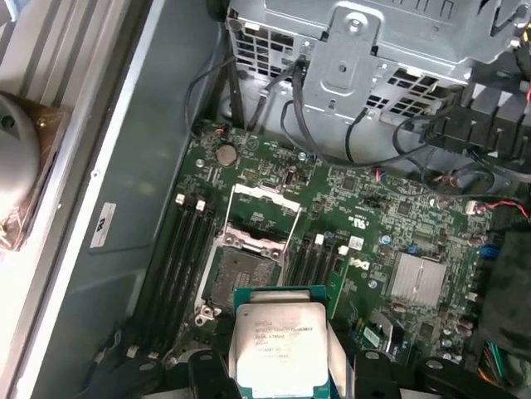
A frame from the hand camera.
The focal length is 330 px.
<question>With the gripper camera view in mind, would the silver heatsink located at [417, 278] be wider than 3 inches? Yes or no?</question>
<answer>No.</answer>
<question>The motherboard located at [260, 215] is the target. Which way does the silver heatsink have to move in the image to reach it, right or left?</question>
<answer>Left.</answer>
<question>On screen, relative to the motherboard located at [260, 215], is the silver heatsink up or down?</question>
<answer>Down.</answer>
